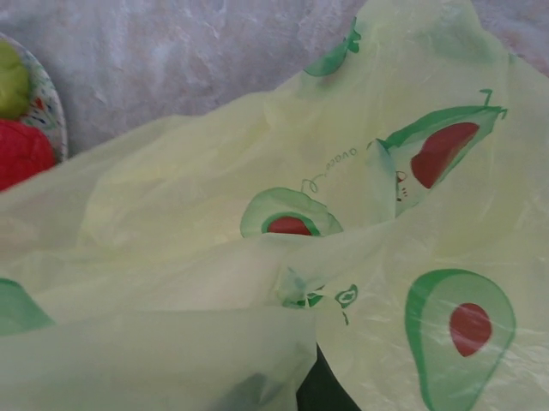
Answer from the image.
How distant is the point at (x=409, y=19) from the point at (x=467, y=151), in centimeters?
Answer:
10.0 centimeters
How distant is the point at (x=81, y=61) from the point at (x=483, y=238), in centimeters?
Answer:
34.4 centimeters
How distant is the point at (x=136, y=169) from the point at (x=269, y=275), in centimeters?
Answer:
13.0 centimeters
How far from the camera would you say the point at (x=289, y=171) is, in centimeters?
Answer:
24.0 centimeters
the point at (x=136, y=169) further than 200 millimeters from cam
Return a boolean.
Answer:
True
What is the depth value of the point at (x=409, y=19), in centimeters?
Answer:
23.1 centimeters
